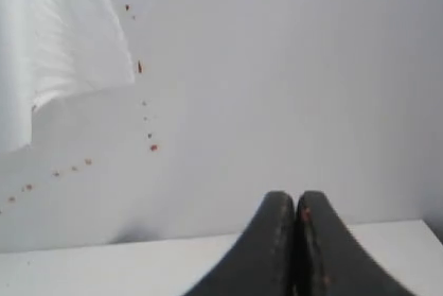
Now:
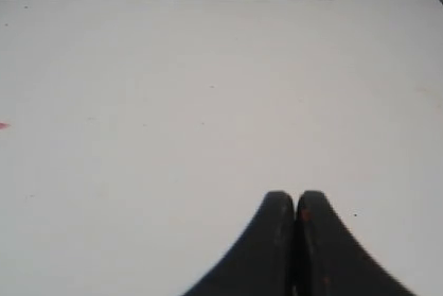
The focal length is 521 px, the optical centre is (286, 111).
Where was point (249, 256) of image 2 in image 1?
on the gripper
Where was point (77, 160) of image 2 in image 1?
out of view
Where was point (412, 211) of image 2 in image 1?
out of view
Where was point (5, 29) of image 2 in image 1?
[7, 292]
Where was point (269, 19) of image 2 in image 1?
hidden
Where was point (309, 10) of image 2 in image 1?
hidden
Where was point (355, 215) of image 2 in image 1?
out of view
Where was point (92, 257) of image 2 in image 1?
out of view
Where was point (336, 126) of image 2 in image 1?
out of view
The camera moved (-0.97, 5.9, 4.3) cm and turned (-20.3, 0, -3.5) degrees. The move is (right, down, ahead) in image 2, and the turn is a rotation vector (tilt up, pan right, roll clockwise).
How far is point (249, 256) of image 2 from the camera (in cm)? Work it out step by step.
Same point in image 1: it moves with the camera, so can't triangulate
Depth ≈ 8.6 cm
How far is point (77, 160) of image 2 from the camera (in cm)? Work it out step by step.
Same point in image 1: out of view, so can't triangulate
Depth ≈ 41.7 cm
